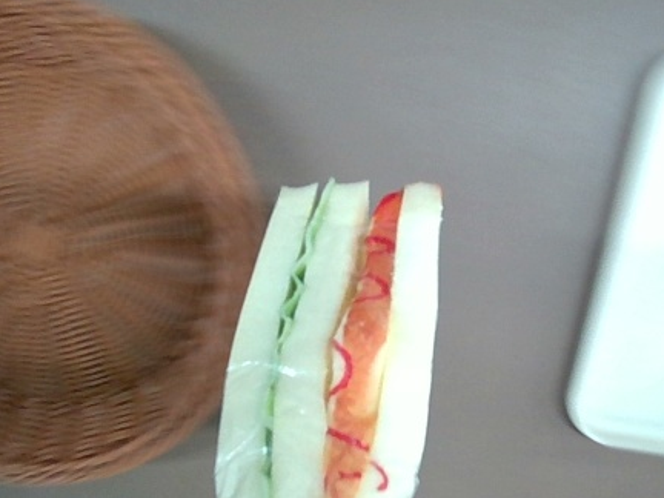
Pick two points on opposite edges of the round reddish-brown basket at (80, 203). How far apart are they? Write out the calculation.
Physical size ≈ 27.7 cm
Opposite edges: (79, 0), (79, 480)
Apparent size = 480 − 0 = 480 px
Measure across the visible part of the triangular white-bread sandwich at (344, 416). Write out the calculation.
Physical size ≈ 4.2 cm
Opposite edges: (223, 405), (427, 424)
Apparent size = √((427 − 223)² + (424 − 405)²) = 205 px
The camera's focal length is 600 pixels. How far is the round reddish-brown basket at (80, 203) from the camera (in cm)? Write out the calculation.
Depth = focal length × physical size / apparent size = 600 × 27.7 / 480 = 34.6 cm
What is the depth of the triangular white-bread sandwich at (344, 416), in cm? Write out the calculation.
Depth = focal length × physical size / apparent size = 600 × 4.2 / 205 = 12.3 cm
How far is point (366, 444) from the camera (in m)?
0.12
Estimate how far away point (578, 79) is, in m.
0.37
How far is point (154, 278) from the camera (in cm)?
37.9
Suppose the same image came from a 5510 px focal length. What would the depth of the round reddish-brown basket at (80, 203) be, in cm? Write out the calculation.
Depth = focal length × physical size / apparent size = 5510 × 27.7 / 480 = 318.0 cm
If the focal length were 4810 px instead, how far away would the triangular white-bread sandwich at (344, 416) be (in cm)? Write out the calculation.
Depth = focal length × physical size / apparent size = 4810 × 4.2 / 205 = 98.5 cm
